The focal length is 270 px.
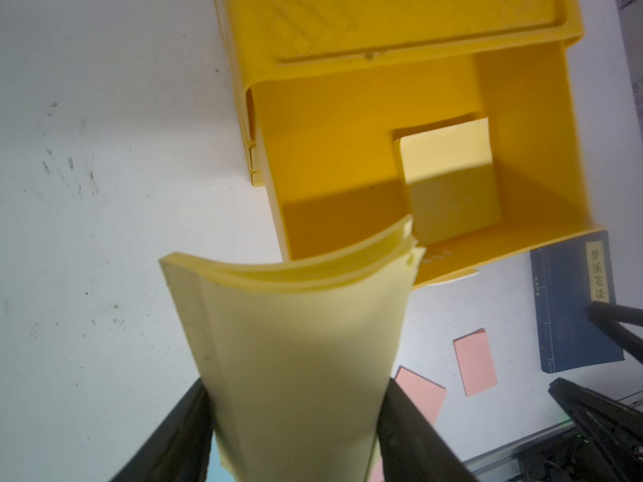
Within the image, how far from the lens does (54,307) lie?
28.0 centimetres

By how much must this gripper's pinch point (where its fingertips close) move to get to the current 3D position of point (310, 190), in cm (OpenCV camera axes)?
(-0.1, -8.2, 9.3)

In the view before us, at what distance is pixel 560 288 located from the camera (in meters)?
0.427

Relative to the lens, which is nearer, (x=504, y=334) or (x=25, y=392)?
(x=25, y=392)

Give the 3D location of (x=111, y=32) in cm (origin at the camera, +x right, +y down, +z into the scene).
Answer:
(-24.5, -22.8, 29.5)

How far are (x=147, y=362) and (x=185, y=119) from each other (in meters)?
0.273

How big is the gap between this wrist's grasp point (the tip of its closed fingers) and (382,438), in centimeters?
2.9

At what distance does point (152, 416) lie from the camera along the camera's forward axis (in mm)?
304

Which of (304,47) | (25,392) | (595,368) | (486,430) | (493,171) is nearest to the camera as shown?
(304,47)

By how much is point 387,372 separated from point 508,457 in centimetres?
48.7

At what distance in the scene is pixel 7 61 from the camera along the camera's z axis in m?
0.270

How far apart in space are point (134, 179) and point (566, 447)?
2.256 feet

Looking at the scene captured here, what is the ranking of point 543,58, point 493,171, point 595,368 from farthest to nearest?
point 595,368 → point 493,171 → point 543,58

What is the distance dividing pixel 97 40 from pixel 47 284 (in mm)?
267

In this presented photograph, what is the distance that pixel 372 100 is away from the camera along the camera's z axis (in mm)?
199

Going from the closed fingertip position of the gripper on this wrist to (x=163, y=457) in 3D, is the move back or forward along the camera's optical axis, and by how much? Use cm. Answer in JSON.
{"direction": "back", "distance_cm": 3.6}

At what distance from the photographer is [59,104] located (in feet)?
0.924

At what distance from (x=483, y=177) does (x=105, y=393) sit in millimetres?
433

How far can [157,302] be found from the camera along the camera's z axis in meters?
0.305

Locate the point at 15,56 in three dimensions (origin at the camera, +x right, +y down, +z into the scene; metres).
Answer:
(-0.339, -0.192, 0.272)

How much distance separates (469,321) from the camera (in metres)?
0.402

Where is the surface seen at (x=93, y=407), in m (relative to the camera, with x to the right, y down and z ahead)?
(-0.260, 0.177, 0.289)

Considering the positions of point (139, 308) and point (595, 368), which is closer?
point (139, 308)

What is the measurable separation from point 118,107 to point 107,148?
4.6cm

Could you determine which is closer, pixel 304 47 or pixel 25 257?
pixel 304 47

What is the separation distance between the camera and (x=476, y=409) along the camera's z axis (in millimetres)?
403

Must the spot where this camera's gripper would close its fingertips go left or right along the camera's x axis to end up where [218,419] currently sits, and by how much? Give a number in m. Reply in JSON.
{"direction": "left", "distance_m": 0.025}
